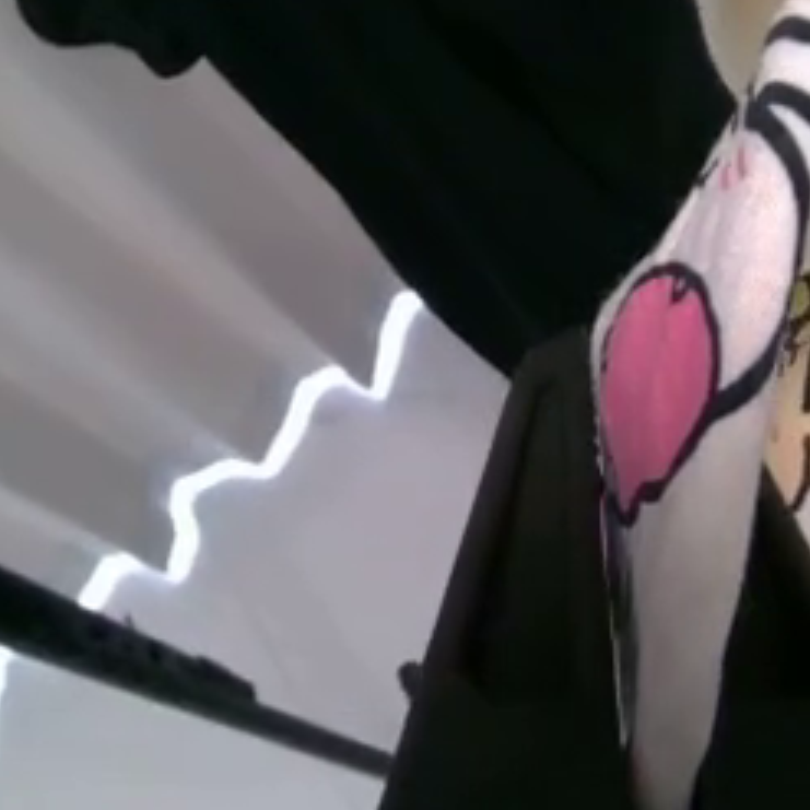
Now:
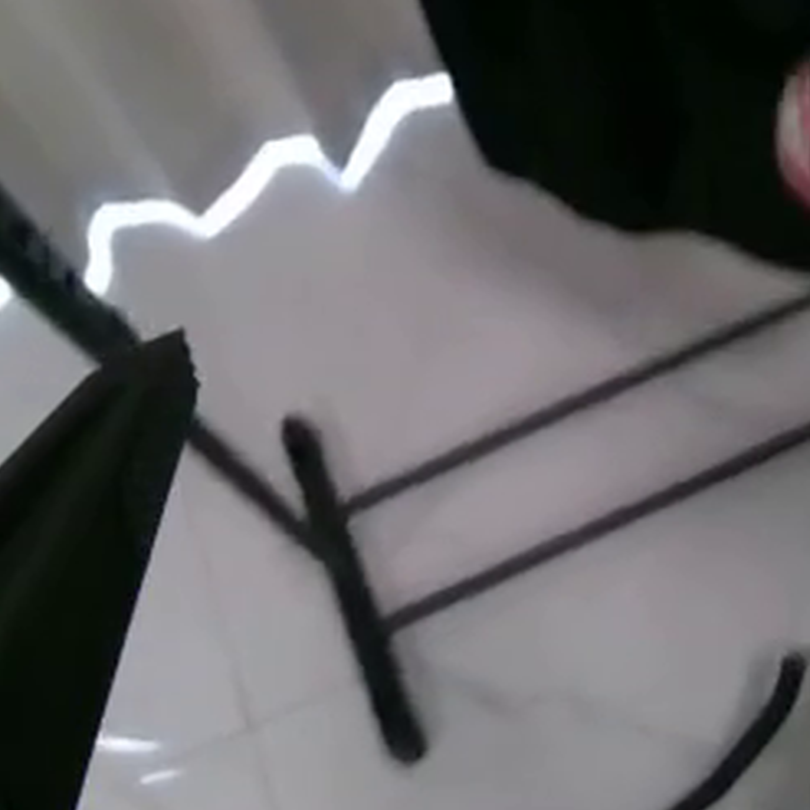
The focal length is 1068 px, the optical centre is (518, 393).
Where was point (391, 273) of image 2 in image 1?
[443, 468]
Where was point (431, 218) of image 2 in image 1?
[465, 405]
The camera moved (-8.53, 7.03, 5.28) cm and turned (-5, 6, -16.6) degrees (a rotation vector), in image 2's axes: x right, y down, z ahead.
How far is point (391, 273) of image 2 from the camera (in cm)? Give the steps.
Same point in image 1: (443, 468)
Lens distortion: small
With the camera's turn undone = (443, 468) rotated by (5, -6, 16.6) degrees = (326, 335)
Parallax in x = 326 − 391 = -65 px
Pixels from centre = 326 − 518 = -192 px
Depth = (focal length × move right − pixels from centre × move ahead) ÷ parallax = (1068 × (-8.53) − (-192) × 5.28) ÷ (-65) = (-9110.04 − (-1013.76)) ÷ (-65) = -8096.28 ÷ (-65) = 124.6 cm
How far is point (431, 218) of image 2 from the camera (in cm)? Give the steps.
Same point in image 1: (465, 405)
Lens distortion: small
With the camera's turn undone = (465, 405) rotated by (5, -6, 16.6) degrees = (365, 280)
Parallax in x = 365 − 431 = -66 px
Pixels from centre = 365 − 518 = -153 px
Depth = (focal length × move right − pixels from centre × move ahead) ÷ parallax = (1068 × (-8.53) − (-153) × 5.28) ÷ (-66) = (-9110.04 − (-807.84)) ÷ (-66) = -8302.2 ÷ (-66) = 125.8 cm
